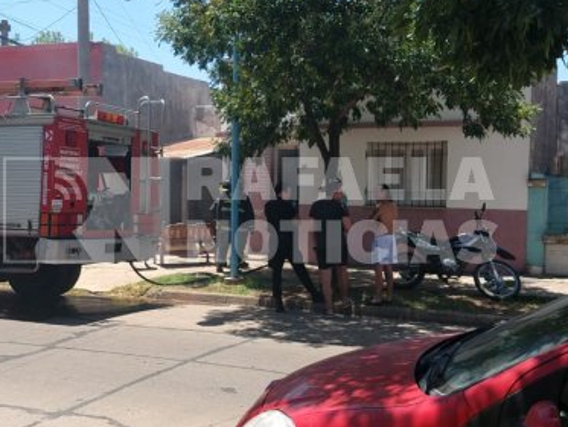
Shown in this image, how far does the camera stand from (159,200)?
11.7 metres

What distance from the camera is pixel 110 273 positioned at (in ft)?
45.9

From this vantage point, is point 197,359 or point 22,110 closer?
point 197,359

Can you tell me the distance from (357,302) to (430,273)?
5.61ft

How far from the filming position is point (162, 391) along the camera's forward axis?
6.48 metres

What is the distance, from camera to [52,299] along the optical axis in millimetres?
11528

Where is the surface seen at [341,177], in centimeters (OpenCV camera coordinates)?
(112, -69, 1488)

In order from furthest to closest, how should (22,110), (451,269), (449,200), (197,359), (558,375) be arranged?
1. (449,200)
2. (451,269)
3. (22,110)
4. (197,359)
5. (558,375)

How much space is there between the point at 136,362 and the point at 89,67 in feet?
37.9

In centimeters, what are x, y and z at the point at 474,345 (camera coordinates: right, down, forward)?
(86, 60, 350)

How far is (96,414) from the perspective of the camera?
5.84 meters

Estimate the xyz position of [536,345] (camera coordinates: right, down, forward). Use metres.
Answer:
(0.96, 0.50, 2.96)

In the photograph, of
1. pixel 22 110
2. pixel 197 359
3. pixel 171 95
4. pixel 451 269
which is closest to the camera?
pixel 197 359

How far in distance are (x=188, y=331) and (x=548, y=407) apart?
6.99 meters

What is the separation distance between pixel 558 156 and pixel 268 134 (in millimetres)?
7731

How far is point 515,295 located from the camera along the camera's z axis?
37.1 ft

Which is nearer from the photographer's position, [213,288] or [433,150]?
[213,288]

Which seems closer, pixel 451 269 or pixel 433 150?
pixel 451 269

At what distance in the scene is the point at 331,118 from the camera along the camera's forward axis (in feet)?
39.7

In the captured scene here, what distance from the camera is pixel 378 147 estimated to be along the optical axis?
1488 cm

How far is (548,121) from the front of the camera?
16.5m

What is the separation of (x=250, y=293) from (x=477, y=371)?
28.7 feet

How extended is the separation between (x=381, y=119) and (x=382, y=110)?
0.24 m
